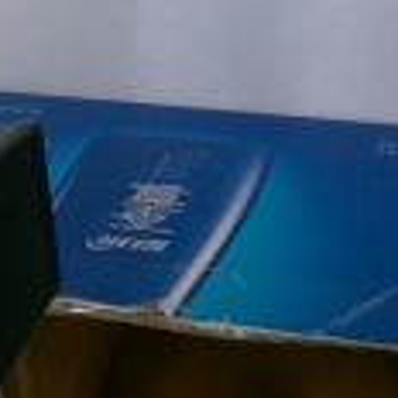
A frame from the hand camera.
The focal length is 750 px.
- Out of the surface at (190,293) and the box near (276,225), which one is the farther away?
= box near (276,225)
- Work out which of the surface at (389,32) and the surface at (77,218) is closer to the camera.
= surface at (77,218)
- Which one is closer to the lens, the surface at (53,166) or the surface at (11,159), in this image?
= surface at (11,159)
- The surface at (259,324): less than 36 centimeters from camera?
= yes
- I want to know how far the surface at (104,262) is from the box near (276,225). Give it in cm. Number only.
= 5.3
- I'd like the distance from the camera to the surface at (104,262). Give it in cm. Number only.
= 20.3
